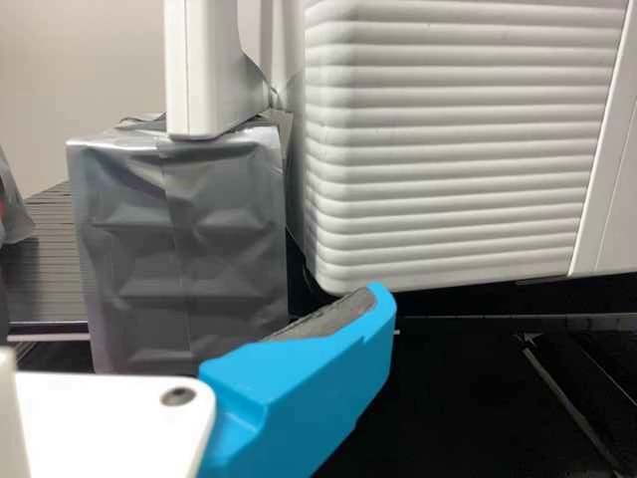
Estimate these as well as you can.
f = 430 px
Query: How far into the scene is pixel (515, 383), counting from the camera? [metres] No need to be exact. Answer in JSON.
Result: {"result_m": 0.42}
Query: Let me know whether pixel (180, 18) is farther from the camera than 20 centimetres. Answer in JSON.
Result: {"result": false}
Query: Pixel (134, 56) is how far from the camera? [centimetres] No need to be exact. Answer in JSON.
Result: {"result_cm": 87}
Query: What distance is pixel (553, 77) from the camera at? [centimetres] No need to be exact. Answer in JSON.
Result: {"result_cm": 18}
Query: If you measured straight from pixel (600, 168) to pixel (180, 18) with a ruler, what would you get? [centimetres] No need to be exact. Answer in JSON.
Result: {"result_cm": 19}
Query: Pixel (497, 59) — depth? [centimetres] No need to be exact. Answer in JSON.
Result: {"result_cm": 17}
